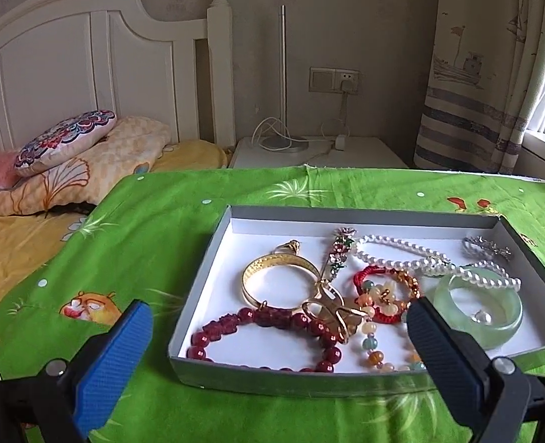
Locate the tray with one point. -> (x=201, y=272)
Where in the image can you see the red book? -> not visible
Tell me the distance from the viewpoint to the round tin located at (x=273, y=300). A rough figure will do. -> not in view
So how far away from us is point (x=194, y=37) in this picture? A rough figure will do. -> approx. 85 cm
